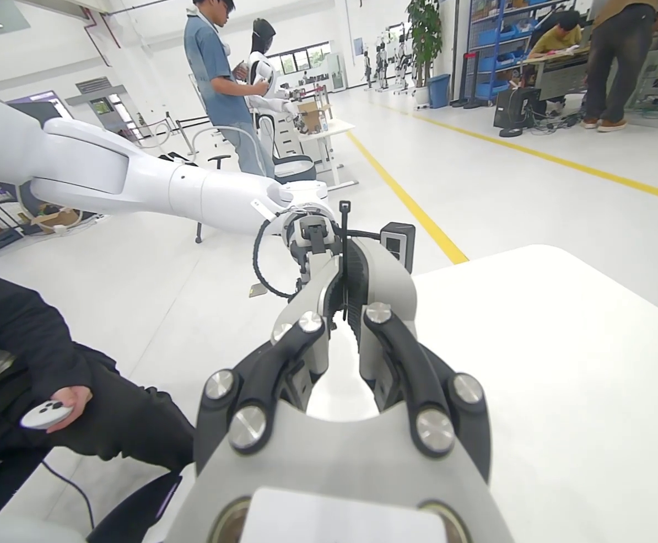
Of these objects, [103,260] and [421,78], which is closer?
[103,260]

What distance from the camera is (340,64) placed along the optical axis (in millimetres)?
5506

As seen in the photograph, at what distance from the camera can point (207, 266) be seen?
6.812 feet

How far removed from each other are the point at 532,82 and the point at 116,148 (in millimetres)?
4194

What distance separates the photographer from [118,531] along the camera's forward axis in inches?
24.01

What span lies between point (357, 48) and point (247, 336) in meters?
6.933

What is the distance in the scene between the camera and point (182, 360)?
4.589ft

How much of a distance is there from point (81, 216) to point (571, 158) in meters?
6.053

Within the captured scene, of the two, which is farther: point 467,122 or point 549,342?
point 467,122

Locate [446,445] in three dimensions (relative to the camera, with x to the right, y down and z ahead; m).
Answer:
(0.026, 0.038, 0.055)

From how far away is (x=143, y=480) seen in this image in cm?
101.5

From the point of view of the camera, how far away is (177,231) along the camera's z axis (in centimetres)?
274.3

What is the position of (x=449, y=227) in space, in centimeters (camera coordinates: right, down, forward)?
(87.8, -32.6, 170.4)

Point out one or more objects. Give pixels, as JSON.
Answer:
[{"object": "black plastic zip tie", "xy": [345, 229]}]

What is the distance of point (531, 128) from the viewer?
2729 millimetres

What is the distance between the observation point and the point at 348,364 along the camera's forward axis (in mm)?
430

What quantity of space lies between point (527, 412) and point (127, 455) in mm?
818

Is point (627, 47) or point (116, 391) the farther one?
point (627, 47)
